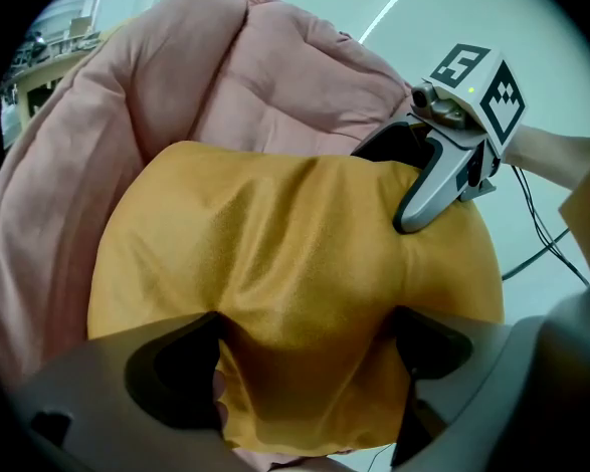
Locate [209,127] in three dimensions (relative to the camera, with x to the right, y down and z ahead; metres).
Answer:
(-0.141, -0.177, 0.202)

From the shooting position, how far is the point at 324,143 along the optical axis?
0.882 ft

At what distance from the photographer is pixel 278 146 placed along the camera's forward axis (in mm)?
250

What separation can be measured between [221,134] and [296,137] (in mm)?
130

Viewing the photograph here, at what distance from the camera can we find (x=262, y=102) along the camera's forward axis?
0.218 meters

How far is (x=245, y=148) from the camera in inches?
9.25

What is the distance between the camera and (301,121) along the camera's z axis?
0.251 metres

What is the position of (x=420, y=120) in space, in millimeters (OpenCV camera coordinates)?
(127, -124, 105)

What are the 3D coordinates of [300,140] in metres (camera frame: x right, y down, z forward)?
(0.007, -0.179, 0.258)

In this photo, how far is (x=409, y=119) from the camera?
11.6cm

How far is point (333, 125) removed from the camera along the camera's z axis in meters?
0.255

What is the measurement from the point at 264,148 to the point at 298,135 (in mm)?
68

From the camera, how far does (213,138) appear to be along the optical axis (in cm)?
21.0

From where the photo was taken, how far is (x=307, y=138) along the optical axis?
0.261 m
